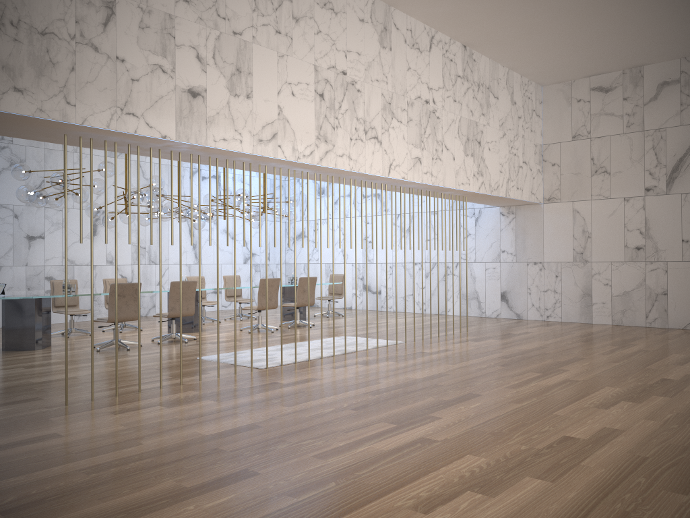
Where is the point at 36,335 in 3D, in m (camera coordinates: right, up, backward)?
(-4.60, -1.14, -8.91)

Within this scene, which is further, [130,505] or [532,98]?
[532,98]

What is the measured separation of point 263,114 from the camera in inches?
269

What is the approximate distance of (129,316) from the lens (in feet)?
29.4

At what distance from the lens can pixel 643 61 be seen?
11.2 metres

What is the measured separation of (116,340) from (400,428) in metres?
2.93

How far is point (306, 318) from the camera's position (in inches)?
536

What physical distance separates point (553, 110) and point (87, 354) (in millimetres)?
10087

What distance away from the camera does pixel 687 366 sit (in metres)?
7.15

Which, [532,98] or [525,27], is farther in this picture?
[532,98]

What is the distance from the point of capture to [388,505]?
313 centimetres

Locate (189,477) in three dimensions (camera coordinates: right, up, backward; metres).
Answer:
(-0.93, -1.30, -3.55)

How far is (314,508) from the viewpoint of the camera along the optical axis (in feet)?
10.1

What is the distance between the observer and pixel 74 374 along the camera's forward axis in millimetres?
6907

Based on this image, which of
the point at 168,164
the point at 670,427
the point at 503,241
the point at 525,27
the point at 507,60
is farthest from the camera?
the point at 168,164

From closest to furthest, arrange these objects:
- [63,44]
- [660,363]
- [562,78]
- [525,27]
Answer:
[63,44] → [660,363] → [525,27] → [562,78]

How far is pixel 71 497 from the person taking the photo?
10.7ft

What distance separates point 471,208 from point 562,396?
8.67 m

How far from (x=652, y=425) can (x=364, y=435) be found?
2.23 meters

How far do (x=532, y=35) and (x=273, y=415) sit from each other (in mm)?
7892

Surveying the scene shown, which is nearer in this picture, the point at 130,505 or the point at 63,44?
the point at 130,505

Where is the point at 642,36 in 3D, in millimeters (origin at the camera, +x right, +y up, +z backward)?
(4962, 3703, -9967)

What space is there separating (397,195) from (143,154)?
932 cm
